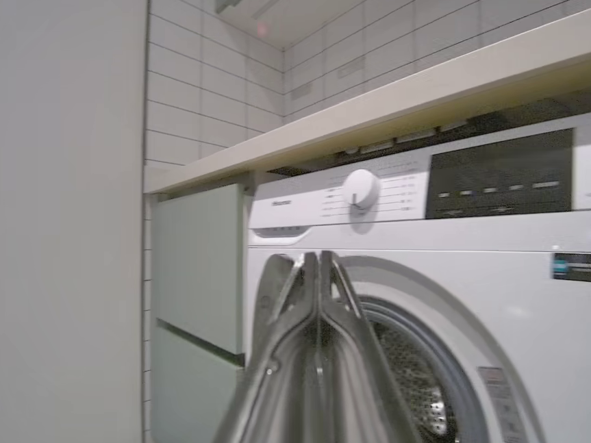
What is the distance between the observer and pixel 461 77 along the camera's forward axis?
421mm

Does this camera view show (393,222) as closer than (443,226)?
No

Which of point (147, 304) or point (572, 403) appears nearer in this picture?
point (572, 403)

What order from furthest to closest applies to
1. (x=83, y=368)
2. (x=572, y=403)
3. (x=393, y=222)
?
(x=83, y=368), (x=393, y=222), (x=572, y=403)

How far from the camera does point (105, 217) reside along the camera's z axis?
109.9 centimetres

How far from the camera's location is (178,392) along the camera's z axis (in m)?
0.994

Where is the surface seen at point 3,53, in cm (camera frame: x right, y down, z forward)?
(-80.1, -46.0, 92.8)

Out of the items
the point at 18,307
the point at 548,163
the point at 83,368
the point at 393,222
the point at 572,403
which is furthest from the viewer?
the point at 83,368

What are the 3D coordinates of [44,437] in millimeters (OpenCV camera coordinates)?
(-738, 633, 1000)

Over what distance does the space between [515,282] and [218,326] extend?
666mm

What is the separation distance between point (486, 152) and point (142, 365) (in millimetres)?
1268

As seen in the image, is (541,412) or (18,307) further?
(18,307)

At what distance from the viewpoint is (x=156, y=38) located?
1.148 meters

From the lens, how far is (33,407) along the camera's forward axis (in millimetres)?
989

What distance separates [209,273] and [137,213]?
1.537 feet

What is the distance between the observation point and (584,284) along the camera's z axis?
276 millimetres

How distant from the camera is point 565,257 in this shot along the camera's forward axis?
0.955ft

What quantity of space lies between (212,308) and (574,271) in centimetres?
73.8

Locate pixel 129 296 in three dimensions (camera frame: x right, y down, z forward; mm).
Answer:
(-547, 251, 1147)

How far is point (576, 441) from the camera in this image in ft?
0.893

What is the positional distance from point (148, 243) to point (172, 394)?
19.28 inches

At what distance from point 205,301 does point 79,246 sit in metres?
0.484

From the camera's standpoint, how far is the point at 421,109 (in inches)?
18.60
